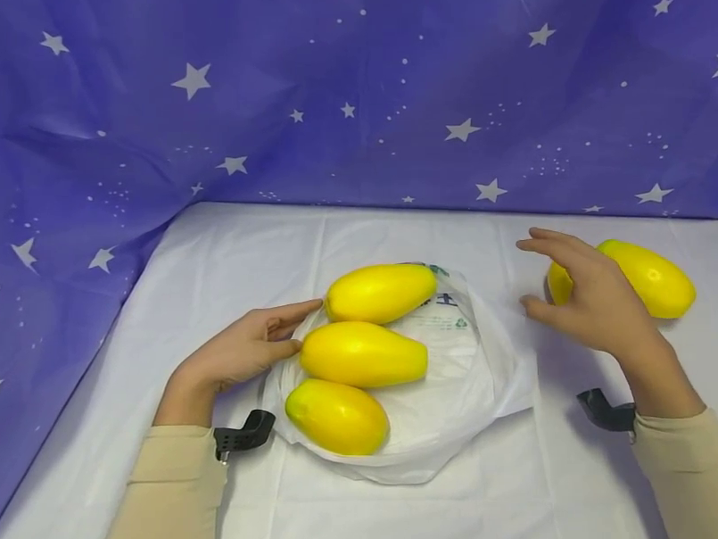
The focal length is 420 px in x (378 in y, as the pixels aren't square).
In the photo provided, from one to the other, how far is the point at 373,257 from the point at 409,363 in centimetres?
21.7

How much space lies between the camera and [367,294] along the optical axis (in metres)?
0.506

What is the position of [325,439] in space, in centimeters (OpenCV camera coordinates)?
(-3.1, 18.1, 41.8)

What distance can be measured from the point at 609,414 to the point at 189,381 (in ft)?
1.320

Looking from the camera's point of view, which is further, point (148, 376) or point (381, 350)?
point (148, 376)

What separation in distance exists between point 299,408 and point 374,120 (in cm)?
37.5

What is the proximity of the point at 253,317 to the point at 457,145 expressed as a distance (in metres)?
0.346

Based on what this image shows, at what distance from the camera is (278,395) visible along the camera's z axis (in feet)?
1.554

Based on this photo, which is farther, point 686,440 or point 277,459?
point 277,459

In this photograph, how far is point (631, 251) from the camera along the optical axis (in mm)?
515

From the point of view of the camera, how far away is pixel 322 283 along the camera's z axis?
0.605m

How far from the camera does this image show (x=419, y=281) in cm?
52.9

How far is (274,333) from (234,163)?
317 millimetres

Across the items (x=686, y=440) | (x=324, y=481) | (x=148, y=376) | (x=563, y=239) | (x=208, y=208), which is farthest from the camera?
(x=208, y=208)

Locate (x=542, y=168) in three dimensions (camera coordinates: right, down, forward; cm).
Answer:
(26.0, -16.0, 56.3)

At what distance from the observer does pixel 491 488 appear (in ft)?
1.378

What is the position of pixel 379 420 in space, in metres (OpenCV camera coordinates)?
(0.022, 0.169, 0.433)

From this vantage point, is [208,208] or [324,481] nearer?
[324,481]

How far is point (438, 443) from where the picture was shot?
1.378ft

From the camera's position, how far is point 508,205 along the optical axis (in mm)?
630

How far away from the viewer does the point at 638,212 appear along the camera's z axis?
2.011 ft

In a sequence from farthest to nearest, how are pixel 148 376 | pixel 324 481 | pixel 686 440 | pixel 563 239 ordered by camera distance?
1. pixel 148 376
2. pixel 324 481
3. pixel 563 239
4. pixel 686 440

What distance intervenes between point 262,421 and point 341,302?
158mm
